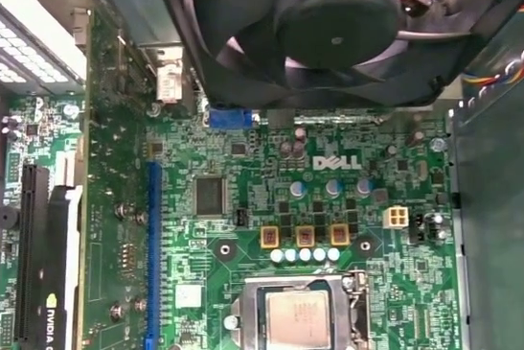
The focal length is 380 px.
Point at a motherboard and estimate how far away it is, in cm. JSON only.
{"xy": [256, 255], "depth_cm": 20.1}
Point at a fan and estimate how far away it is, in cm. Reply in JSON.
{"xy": [268, 49], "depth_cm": 13.4}
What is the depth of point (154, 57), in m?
0.18
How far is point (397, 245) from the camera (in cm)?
20.4
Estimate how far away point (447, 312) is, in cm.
20.1
